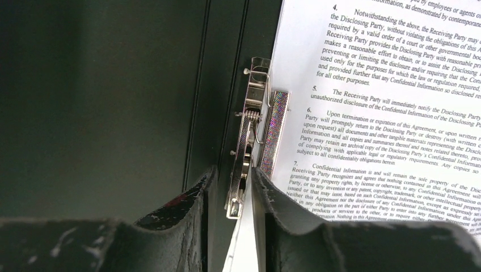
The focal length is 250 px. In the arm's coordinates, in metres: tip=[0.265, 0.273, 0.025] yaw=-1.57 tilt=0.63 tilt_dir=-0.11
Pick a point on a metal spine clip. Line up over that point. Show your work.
Metal spine clip: at (259, 80)
Spot straight below the gripper: (233, 168)
Offset right in the image: about 0.015 m
Offset up in the image: about 0.054 m
Image right, in the arm's axes = (cos(yaw), sin(yaw)) = (cos(-1.57), sin(-1.57)) = (0.001, -1.000)
Image up, in the arm's axes = (-sin(yaw), cos(yaw)) = (1.000, 0.001)
Move = offset right * image right + offset up * image up = 0.015 * (0.001, -1.000) + 0.054 * (1.000, 0.001) = (0.054, -0.015) m
New position = tip + move = (0.265, 0.273) + (0.054, -0.015) = (0.319, 0.258) m
Distance to move = sqrt(0.054^2 + (-0.015)^2) = 0.056 m
Lined up before moving (within 0.02 m)? 0.056 >= 0.02, so no
